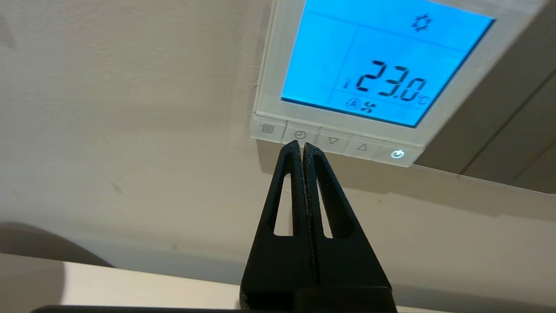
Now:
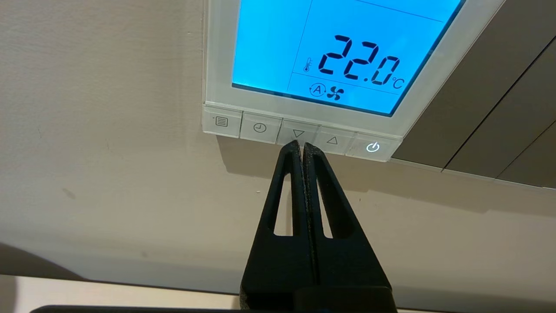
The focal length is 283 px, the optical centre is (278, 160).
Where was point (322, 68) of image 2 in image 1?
[359, 86]
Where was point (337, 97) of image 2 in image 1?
[369, 111]
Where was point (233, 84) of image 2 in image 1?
[282, 98]
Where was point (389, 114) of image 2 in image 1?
[413, 125]
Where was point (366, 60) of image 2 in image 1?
[397, 80]
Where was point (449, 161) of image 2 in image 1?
[465, 167]
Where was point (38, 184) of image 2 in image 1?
[91, 179]
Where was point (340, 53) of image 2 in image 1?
[376, 74]
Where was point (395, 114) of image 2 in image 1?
[419, 126]
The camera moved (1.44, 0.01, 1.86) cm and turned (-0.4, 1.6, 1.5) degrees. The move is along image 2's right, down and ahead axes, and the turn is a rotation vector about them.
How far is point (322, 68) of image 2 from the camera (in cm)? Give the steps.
In image 1: (359, 86)
Lens distortion: small
Corrected for the turn = (359, 86) rotated by (0.4, -1.6, -1.5) degrees = (349, 82)
Parallax in x = 349 - 322 = 27 px
Pixels from centre = 349 - 278 = 71 px
Depth = (focal length × move right - pixels from centre × move ahead) / parallax = (283 × 1.44 - 71 × 1.86) / 27 = (407.52 - 132.06) / 27 = 275.46 / 27 = 10.2 cm
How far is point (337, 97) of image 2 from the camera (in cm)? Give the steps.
In image 1: (369, 111)
Lens distortion: small
Corrected for the turn = (369, 111) rotated by (0.4, -1.6, -1.5) degrees = (359, 107)
Parallax in x = 359 - 337 = 22 px
Pixels from centre = 359 - 278 = 81 px
Depth = (focal length × move right - pixels from centre × move ahead) / parallax = (283 × 1.44 - 81 × 1.86) / 22 = (407.52 - 150.66) / 22 = 256.86 / 22 = 11.7 cm
